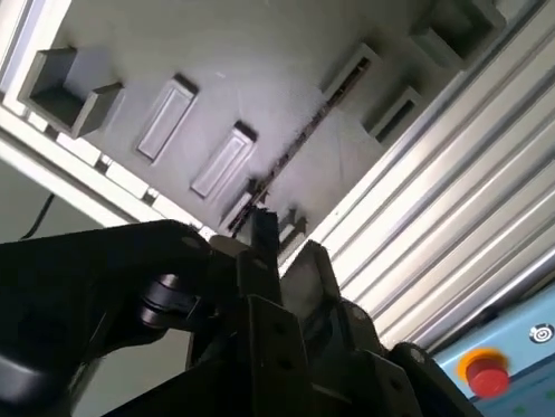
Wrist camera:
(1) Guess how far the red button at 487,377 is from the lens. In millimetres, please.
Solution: It's about 322mm away.
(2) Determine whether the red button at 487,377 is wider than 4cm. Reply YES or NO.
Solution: NO
